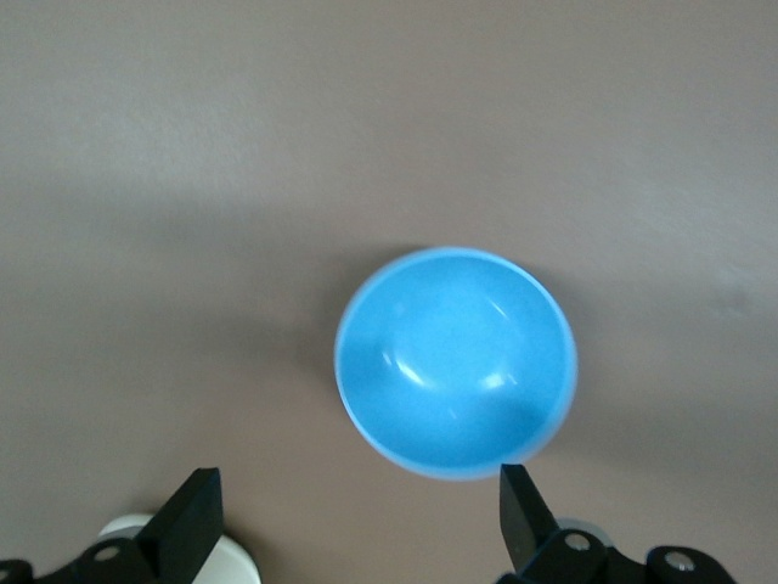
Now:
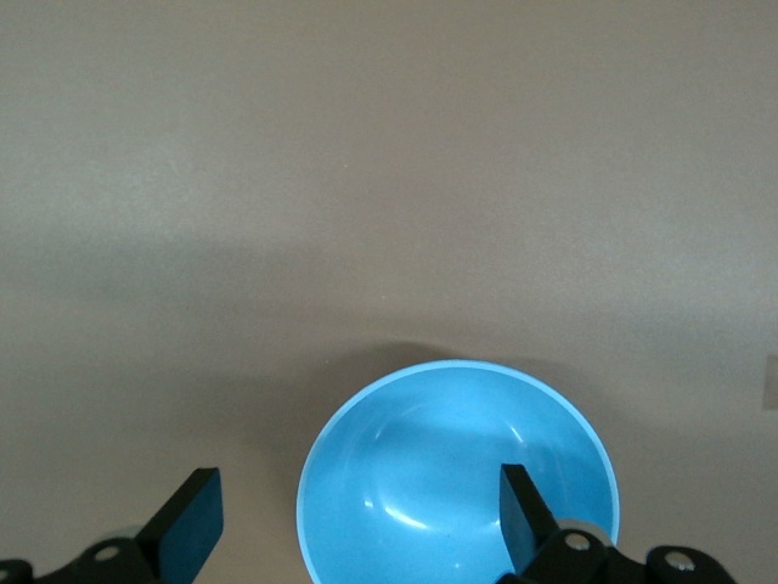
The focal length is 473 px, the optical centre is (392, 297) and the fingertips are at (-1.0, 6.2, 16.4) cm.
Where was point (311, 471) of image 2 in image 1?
[346, 334]
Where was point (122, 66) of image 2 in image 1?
[201, 17]
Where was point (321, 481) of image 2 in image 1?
[353, 342]
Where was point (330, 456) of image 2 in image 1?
[359, 320]
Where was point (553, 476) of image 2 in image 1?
[529, 350]
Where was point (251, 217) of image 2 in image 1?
[301, 142]
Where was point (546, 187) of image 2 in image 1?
[542, 124]
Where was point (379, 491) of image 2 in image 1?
[396, 354]
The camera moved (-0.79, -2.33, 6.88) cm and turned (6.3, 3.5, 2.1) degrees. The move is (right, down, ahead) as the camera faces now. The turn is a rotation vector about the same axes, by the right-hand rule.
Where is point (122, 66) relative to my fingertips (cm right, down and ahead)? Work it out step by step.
Same point in image 1: (201, 17)
Lens distortion: small
Corrected for the turn = (201, 17) rotated by (-6.3, -3.5, -2.1) degrees = (169, 84)
Parallax in x = 169 - 122 = 47 px
Pixels from centre = 169 - 392 = -223 px
Depth = (focal length * move right - pixels from centre * move ahead) / parallax = (473 * (-0.79) - (-223) * 6.88) / 47 = (-373.67 - (-1534.24)) / 47 = 1160.57 / 47 = 24.7 cm
Right of the camera ~ -14.3 cm
Down from the camera ~ -12.2 cm
From the fingertips = (right, down, depth) - fingertips = (-14.3, -12.2, 24.7) - (-1.0, 6.2, 16.4) = (-13.3, -18.4, 8.3) cm
Is that point where the fingertips would close? no
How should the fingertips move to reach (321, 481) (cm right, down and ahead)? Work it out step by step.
Same point in image 1: (353, 342)
Lens distortion: small
Corrected for the turn = (353, 342) rotated by (-6.3, -3.5, -2.1) degrees = (325, 398)
Parallax in y = 398 - 481 = -83 px
Pixels from centre = 398 - 297 = 101 px
Depth = (focal length * move down - pixels from centre * move ahead) / parallax = (473 * (-2.33) - 101 * 6.88) / (-83) = (-1102.09 - 694.88) / (-83) = -1796.97 / (-83) = 21.7 cm
Right of the camera = (x - centre x) * depth / focal length = (321 - 392) * 21.7 / 473 = -3.3 cm
Down from the camera = (y - centre y) * depth / focal length = (481 - 297) * 21.7 / 473 = 8.4 cm
From the fingertips = (right, down, depth) - fingertips = (-3.3, 8.4, 21.7) - (-1.0, 6.2, 16.4) = (-2.3, 2.2, 5.3) cm
Is that point where the fingertips would close? no
